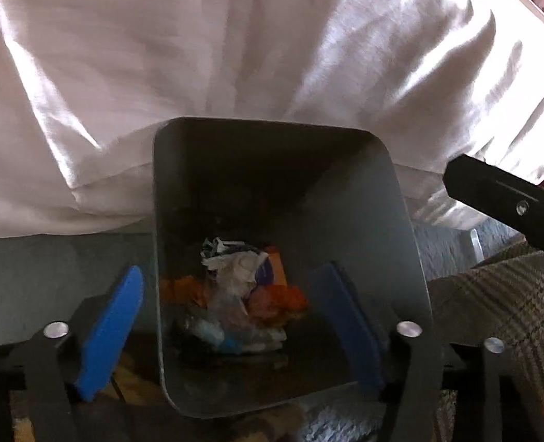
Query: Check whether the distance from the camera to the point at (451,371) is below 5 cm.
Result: no
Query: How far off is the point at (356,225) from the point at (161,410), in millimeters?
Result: 237
